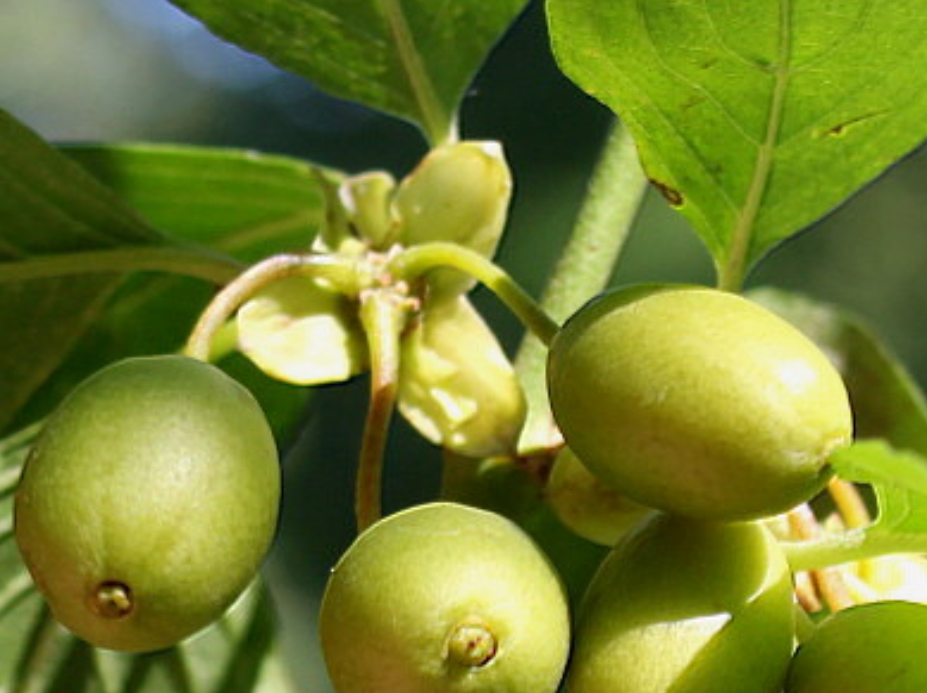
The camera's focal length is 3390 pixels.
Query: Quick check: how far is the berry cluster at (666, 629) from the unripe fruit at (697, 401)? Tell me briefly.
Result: That's roughly 0.4 inches.
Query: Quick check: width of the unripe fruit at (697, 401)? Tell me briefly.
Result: My estimate is 0.4 inches.
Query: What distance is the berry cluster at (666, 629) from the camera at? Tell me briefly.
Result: I'd estimate 6.2 inches.
